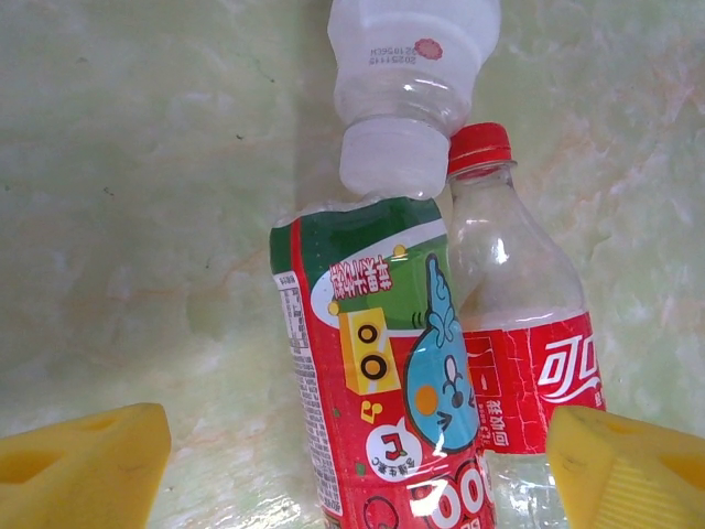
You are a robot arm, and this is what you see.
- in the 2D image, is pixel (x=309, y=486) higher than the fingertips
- No
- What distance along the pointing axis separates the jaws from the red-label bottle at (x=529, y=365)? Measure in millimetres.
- About 50 millimetres
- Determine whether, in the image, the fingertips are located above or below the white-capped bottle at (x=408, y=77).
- Below
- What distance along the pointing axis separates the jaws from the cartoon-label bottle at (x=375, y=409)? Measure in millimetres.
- About 22 millimetres
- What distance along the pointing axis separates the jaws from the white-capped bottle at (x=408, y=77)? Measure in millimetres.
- About 89 millimetres
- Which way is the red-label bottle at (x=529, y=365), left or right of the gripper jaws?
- Right
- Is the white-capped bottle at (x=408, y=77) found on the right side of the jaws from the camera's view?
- Yes
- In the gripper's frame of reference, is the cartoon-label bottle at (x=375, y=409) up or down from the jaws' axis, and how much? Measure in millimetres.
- Down by 27 millimetres
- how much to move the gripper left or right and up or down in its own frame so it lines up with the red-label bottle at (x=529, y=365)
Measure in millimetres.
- Right by 61 millimetres, down by 34 millimetres
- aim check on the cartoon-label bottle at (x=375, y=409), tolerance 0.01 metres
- No
